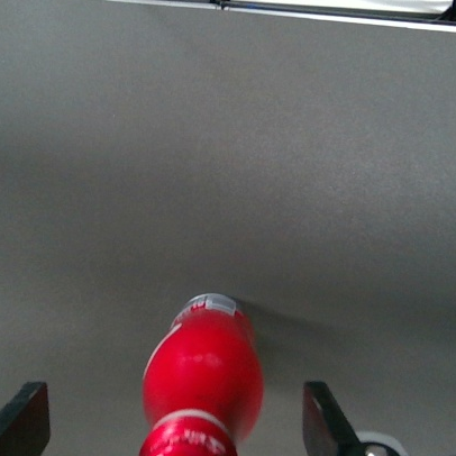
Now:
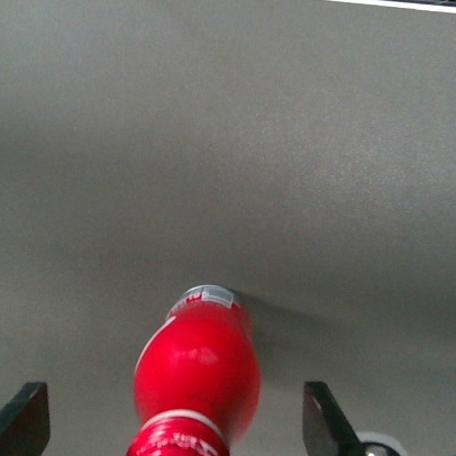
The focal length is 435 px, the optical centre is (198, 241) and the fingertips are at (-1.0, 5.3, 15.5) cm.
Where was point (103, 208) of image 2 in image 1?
[109, 220]
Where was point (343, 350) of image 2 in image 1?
[344, 356]
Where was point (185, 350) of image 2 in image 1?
[191, 355]
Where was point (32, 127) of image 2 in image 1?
[39, 142]
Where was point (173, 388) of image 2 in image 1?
[182, 390]
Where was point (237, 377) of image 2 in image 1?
[241, 380]
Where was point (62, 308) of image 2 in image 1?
[69, 317]
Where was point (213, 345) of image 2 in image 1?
[218, 350]
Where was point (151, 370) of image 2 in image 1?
[159, 373]
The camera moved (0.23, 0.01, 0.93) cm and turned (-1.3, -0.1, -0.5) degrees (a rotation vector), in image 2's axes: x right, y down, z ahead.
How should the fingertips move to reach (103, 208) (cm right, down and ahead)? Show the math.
In image 1: (109, 220)
Lens distortion: small
Corrected for the turn = (109, 220) rotated by (1.3, 0.1, 0.5) degrees = (110, 209)
Disparity in x = 110 - 103 = 7 px, too small to triangulate
Depth by eye ≈ 28.6 cm
Right of the camera = (x - centre x) · depth / focal length = (103 - 198) · 28.6 / 435 = -6.2 cm
Down from the camera = (y - centre y) · depth / focal length = (208 - 241) · 28.6 / 435 = -2.2 cm
From the fingertips = (right, down, depth) - fingertips = (-6.2, -2.2, 28.6) - (-1.0, 5.3, 15.5) = (-5.2, -7.5, 13.1) cm
Would closing now pinch that exact spot? no
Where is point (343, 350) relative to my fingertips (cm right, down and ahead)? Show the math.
In image 1: (344, 356)
Lens distortion: small
Corrected for the turn = (344, 356) rotated by (1.3, 0.1, 0.5) degrees = (343, 347)
Disparity in y = 347 - 350 = -3 px, too small to triangulate
Depth by eye ≈ 27.8 cm
Right of the camera = (x - centre x) · depth / focal length = (343 - 198) · 27.8 / 435 = 9.3 cm
Down from the camera = (y - centre y) · depth / focal length = (350 - 241) · 27.8 / 435 = 7.0 cm
From the fingertips = (right, down, depth) - fingertips = (9.3, 7.0, 27.8) - (-1.0, 5.3, 15.5) = (10.3, 1.7, 12.3) cm
Would closing now pinch that exact spot? no
